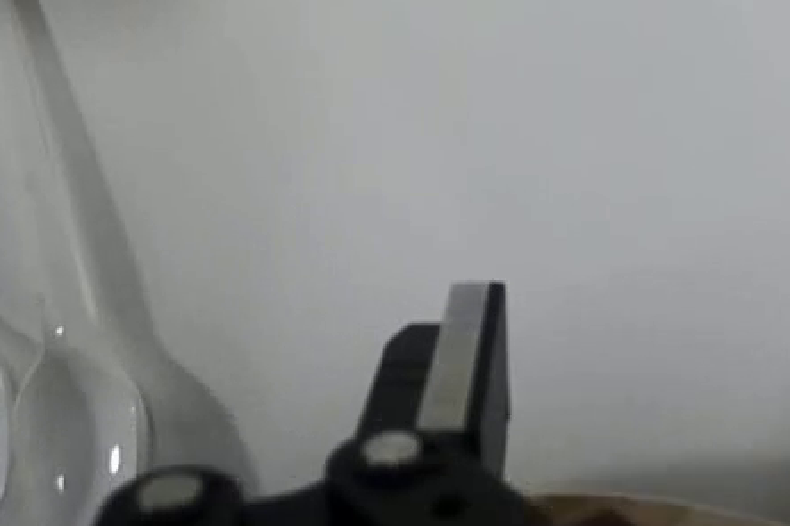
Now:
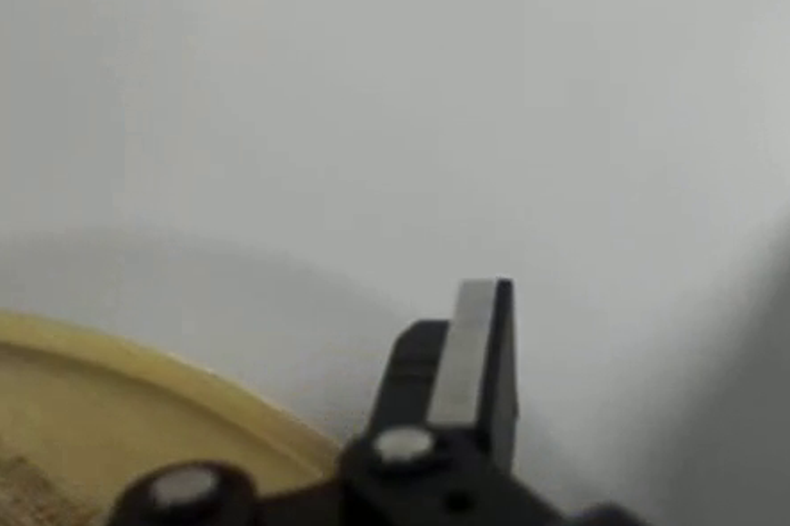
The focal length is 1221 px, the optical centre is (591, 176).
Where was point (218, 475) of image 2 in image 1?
on the gripper
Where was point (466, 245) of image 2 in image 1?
out of view
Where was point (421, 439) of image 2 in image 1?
on the gripper
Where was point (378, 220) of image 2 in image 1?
out of view
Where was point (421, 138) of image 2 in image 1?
out of view
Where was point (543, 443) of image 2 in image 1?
out of view
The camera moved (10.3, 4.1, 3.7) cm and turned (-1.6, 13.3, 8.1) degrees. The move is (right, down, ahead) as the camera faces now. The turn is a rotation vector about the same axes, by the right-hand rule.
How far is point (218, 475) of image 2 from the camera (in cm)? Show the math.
Match in image 1: it moves with the camera, so can't triangulate
Estimated depth ~ 11.1 cm
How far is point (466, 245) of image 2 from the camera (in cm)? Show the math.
Match in image 1: out of view, so can't triangulate
Estimated depth ~ 24.4 cm
